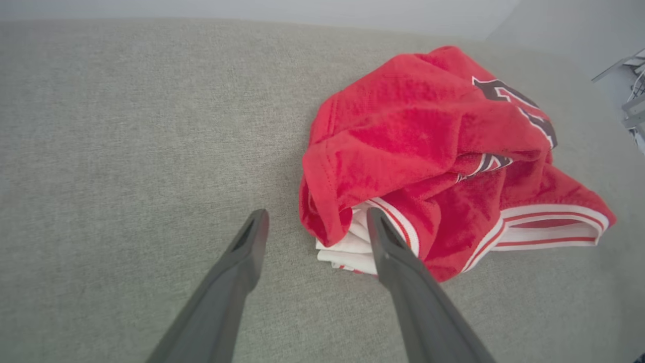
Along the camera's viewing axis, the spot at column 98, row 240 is 15.7 centimeters out.
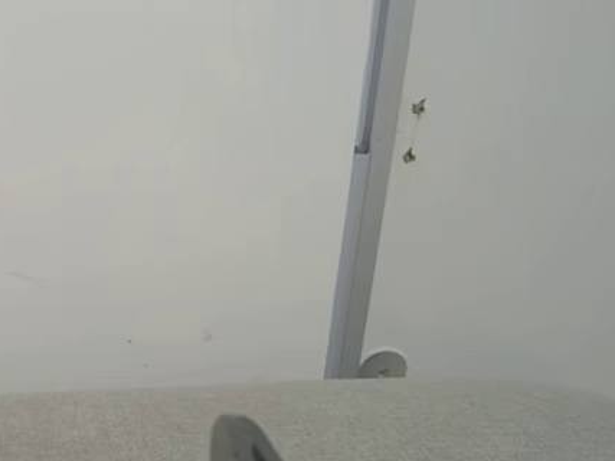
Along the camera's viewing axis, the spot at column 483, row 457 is 39.4 centimeters out.
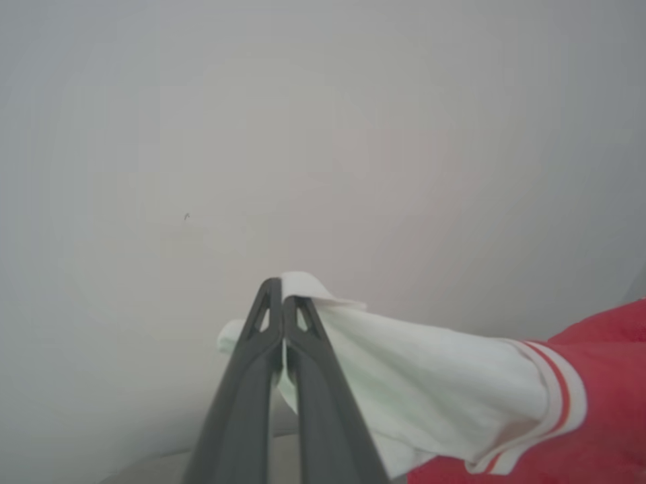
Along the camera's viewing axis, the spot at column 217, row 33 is 29.6 centimeters out.
